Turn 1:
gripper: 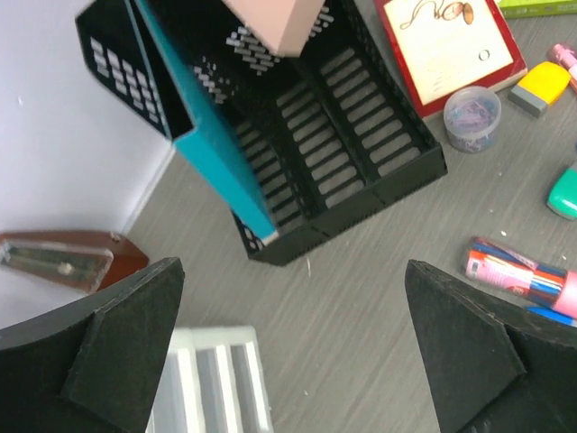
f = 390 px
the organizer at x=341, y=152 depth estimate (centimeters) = 54.2
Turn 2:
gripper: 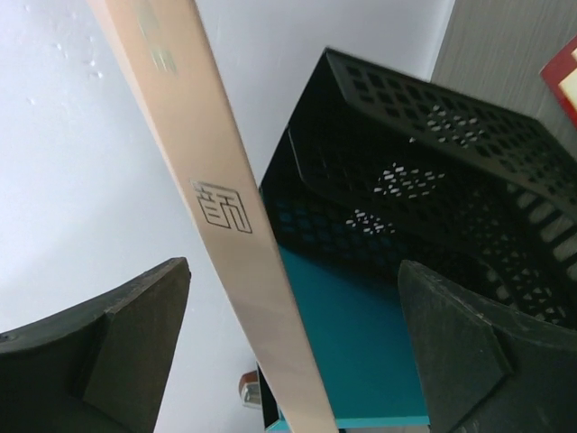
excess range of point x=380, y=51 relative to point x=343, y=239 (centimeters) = 15.3
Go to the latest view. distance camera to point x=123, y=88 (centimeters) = 48.4
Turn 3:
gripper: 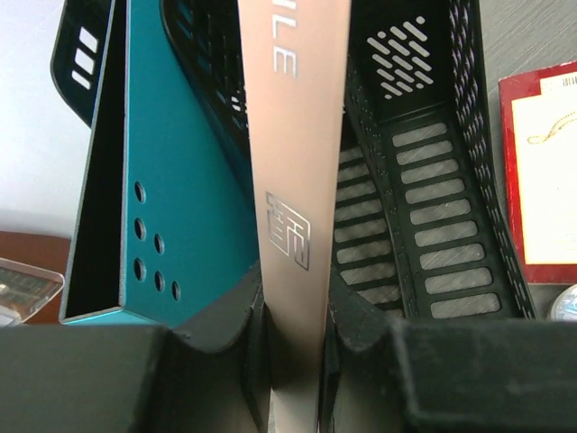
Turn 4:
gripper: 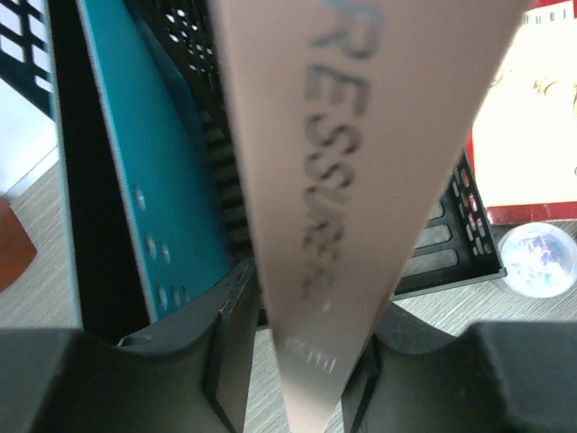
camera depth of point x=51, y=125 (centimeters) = 47.5
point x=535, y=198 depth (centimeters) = 33.6
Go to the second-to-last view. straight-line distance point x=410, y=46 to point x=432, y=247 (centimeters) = 18.8
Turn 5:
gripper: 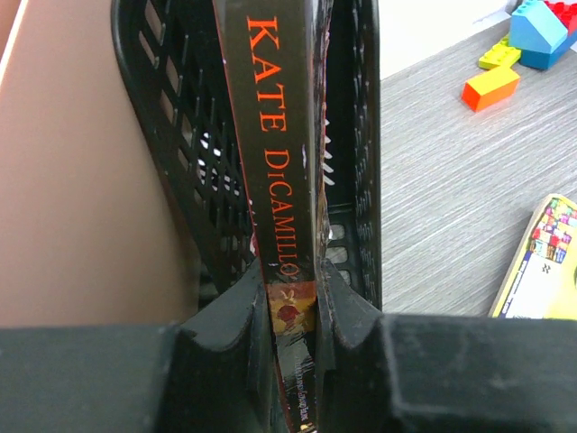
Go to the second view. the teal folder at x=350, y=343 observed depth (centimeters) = 35.2
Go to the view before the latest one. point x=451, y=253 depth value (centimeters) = 36.7
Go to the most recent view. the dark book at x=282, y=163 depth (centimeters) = 7.7
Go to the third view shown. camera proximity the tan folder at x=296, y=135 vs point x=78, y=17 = tan folder at x=296, y=135
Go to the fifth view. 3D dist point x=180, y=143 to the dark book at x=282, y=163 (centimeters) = 10.3
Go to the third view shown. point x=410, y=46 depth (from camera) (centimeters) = 34.0
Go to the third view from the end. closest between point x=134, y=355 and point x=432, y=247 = point x=134, y=355
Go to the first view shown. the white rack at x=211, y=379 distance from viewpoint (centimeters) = 43.9
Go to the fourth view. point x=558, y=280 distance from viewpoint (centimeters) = 29.9
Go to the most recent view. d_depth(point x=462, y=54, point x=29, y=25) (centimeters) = 37.4
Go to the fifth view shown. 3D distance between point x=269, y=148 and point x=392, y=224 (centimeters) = 31.7
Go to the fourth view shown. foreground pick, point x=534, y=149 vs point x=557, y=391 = point x=557, y=391
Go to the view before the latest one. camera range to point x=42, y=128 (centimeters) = 47.1
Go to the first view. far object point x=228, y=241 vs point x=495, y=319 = point x=228, y=241
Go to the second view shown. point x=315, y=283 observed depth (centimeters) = 37.7
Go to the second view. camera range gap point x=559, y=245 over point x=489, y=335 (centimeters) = 31.3
